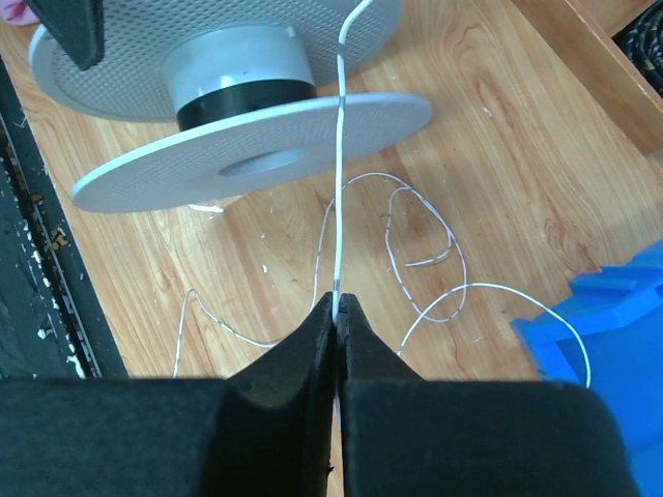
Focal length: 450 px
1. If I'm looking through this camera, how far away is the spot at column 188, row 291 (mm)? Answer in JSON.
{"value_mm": 370}
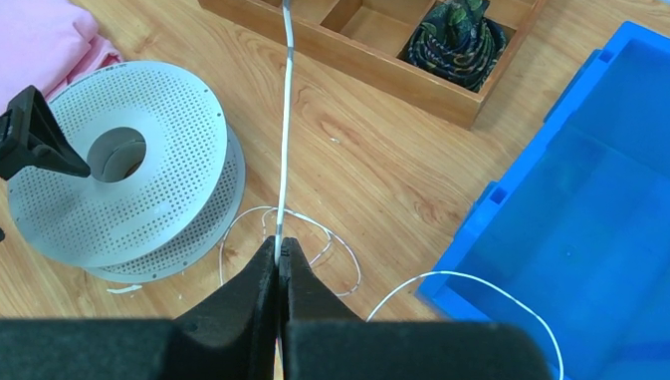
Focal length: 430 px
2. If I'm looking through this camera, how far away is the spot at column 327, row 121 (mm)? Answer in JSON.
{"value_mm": 435}
